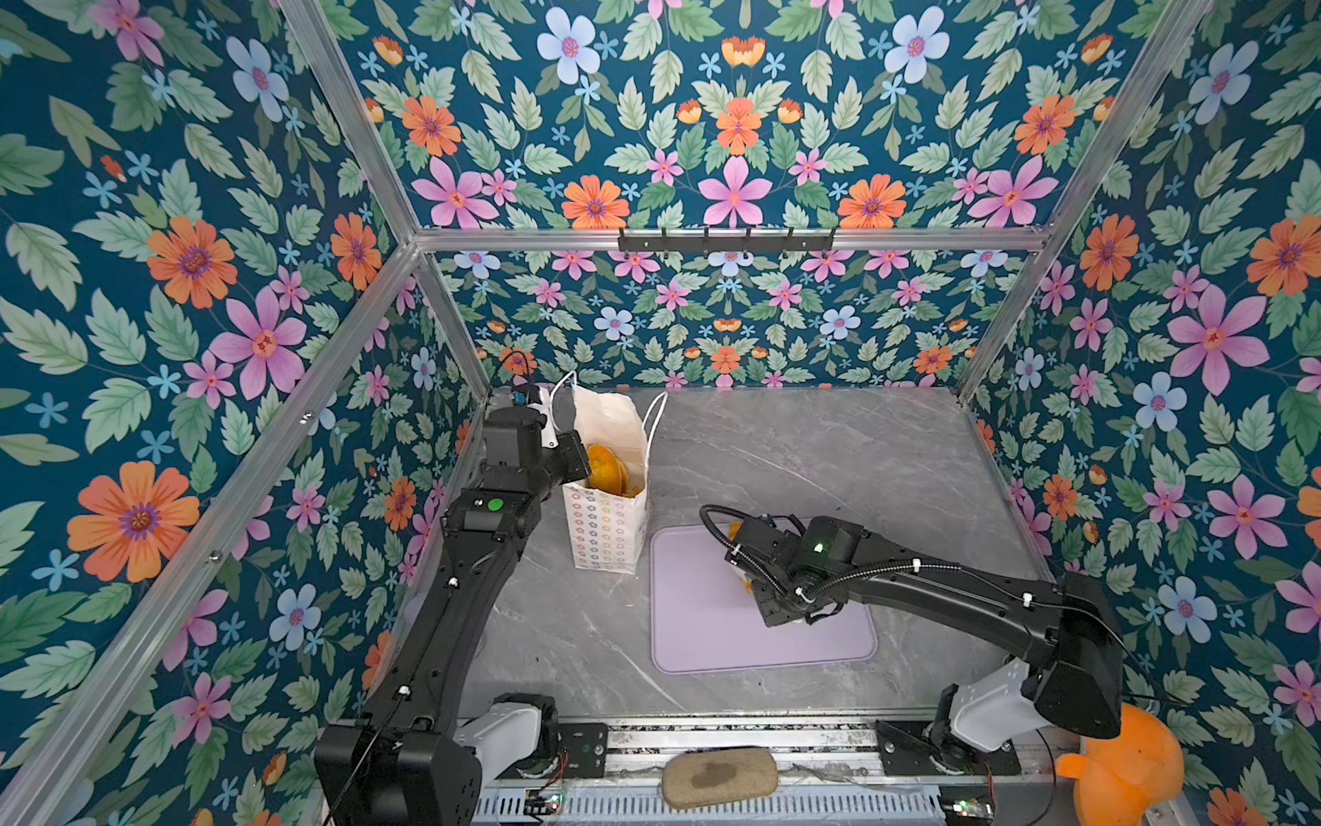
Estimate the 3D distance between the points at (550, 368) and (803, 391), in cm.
62.0
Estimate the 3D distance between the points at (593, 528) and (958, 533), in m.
0.710
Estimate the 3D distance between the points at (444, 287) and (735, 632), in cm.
89.4
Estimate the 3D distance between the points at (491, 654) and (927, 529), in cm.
83.9
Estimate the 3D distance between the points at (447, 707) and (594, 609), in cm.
47.6
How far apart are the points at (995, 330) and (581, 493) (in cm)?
94.3
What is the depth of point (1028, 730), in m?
0.552
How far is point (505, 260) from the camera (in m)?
1.000
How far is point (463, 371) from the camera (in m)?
1.189
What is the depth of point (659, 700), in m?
0.811
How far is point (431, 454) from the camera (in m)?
1.066
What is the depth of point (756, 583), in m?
0.695
